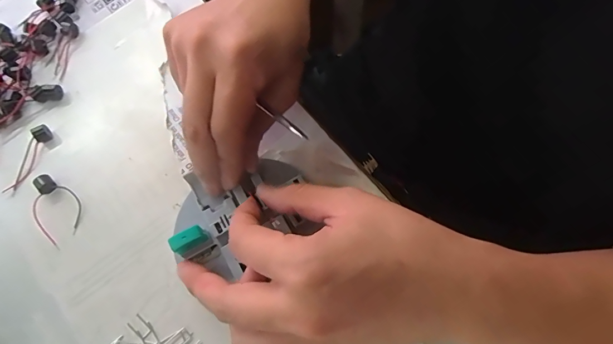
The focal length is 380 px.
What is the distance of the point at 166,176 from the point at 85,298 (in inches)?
3.81

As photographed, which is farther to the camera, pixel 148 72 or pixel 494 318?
pixel 148 72

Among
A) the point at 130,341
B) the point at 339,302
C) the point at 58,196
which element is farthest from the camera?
the point at 58,196

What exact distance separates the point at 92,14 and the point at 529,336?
409 millimetres

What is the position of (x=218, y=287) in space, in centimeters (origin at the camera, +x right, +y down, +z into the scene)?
(-4.7, 6.2, 20.1)

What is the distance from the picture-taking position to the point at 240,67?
20.3cm

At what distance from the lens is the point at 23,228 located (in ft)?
0.889

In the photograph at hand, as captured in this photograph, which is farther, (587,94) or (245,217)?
(587,94)

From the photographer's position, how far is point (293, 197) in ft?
0.730

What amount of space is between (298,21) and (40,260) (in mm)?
239

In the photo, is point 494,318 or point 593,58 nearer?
point 494,318

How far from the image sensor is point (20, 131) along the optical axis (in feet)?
0.980

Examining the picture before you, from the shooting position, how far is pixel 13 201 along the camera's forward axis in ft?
0.915

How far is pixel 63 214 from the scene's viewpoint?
10.75 inches

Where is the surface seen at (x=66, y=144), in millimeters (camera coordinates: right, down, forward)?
(-187, -21, 294)

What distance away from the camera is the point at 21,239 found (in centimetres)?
26.8

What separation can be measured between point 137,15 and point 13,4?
0.122 metres

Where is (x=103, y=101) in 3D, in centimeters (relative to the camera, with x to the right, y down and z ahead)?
(-16.5, -5.7, 30.7)

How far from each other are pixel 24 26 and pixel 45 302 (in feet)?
0.756

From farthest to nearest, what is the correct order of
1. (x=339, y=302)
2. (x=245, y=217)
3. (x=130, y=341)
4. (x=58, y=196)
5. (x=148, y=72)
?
(x=148, y=72), (x=58, y=196), (x=130, y=341), (x=245, y=217), (x=339, y=302)

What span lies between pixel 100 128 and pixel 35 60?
0.091 metres

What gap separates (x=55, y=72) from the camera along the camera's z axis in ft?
1.043

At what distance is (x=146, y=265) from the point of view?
26.0 cm
